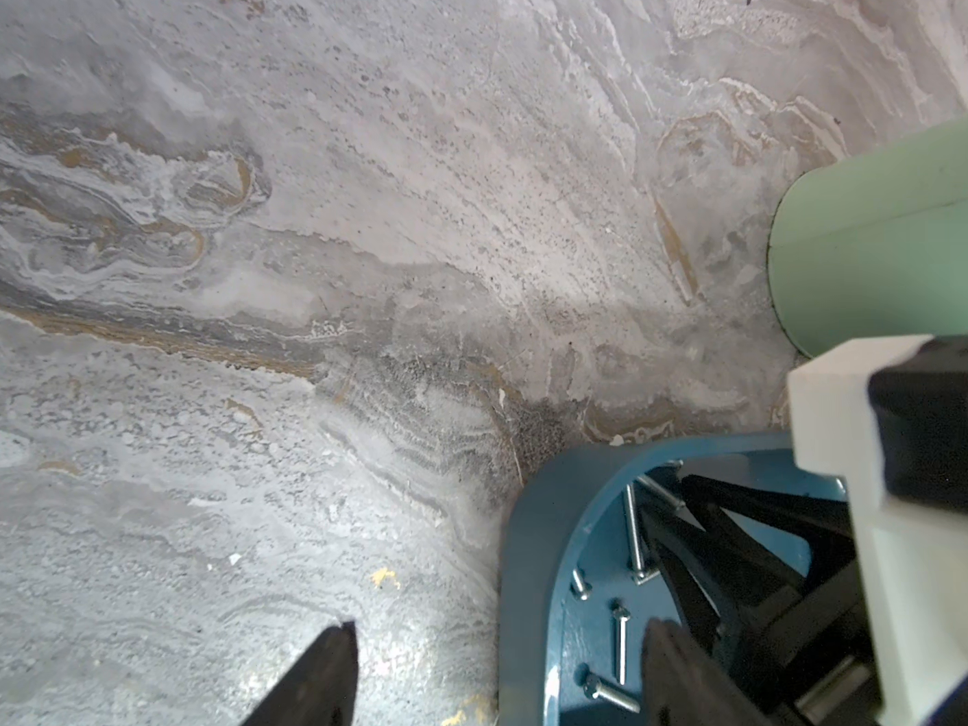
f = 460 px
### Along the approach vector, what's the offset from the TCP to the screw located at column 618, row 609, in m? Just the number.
0.081

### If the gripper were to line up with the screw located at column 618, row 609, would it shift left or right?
right

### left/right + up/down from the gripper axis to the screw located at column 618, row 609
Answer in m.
0.054 right, 0.096 down

